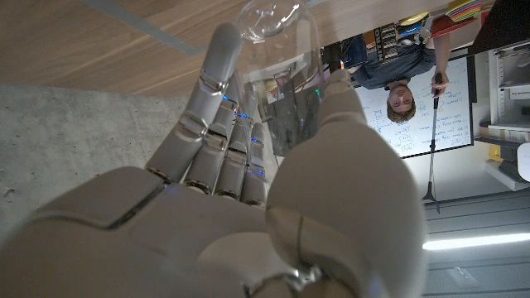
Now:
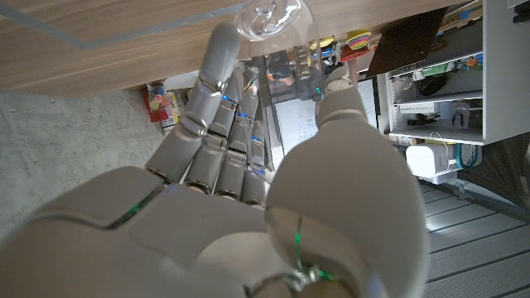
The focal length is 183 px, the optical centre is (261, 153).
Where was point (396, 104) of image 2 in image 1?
[503, 87]
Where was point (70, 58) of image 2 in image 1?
[179, 64]
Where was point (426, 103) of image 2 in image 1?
out of view
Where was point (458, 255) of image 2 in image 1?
out of view
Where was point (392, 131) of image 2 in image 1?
[494, 122]
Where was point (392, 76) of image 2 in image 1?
[500, 50]
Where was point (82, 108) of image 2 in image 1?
[175, 106]
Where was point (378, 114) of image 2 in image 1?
[472, 101]
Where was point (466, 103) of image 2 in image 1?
out of view
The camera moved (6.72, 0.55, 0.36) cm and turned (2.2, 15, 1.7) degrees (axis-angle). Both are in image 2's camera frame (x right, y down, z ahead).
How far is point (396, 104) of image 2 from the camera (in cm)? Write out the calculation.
Match in image 1: (503, 87)
Lens distortion: small, but non-square pixels can throw off triangulation
Estimated depth: about 233.0 cm
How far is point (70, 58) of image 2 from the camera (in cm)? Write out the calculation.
Match in image 1: (179, 64)
Lens distortion: small, but non-square pixels can throw off triangulation
Estimated depth: about 31.1 cm
